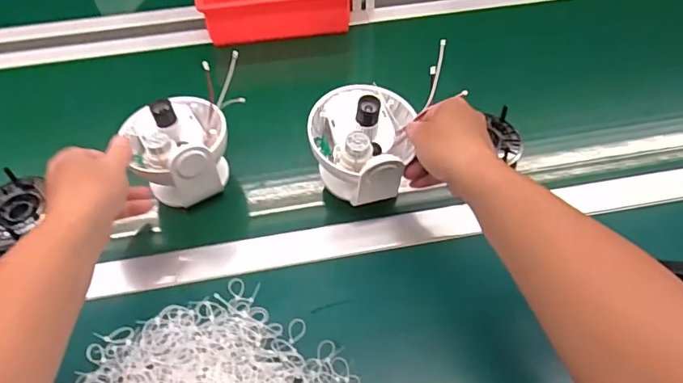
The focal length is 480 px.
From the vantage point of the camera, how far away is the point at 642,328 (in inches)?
11.19

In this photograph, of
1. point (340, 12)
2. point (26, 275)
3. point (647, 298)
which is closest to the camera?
point (647, 298)

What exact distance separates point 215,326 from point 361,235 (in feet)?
0.63

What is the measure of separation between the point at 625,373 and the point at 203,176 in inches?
16.28

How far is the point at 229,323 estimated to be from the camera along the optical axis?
456 mm

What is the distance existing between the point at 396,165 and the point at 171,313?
0.853ft

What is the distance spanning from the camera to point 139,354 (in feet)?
1.43

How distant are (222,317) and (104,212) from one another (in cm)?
14.5

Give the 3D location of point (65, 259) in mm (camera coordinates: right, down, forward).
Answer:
(-206, 51, 360)

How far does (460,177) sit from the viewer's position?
393 mm

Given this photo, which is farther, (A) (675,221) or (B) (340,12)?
(B) (340,12)

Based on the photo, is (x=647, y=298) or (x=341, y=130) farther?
(x=341, y=130)

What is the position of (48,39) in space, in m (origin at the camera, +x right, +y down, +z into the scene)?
(-0.500, -0.260, 0.822)

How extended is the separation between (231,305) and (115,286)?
17.7 cm

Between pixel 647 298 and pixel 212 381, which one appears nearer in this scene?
pixel 647 298

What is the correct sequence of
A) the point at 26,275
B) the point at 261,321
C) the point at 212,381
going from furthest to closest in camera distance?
1. the point at 261,321
2. the point at 212,381
3. the point at 26,275

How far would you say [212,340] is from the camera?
44.0cm

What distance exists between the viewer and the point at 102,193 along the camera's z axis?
403 mm

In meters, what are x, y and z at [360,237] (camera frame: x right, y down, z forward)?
(0.022, 0.053, 0.560)

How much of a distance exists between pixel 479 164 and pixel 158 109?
33.4 cm

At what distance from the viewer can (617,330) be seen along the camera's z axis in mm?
297

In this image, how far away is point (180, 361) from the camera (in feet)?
1.38

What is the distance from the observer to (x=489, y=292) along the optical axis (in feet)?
1.62
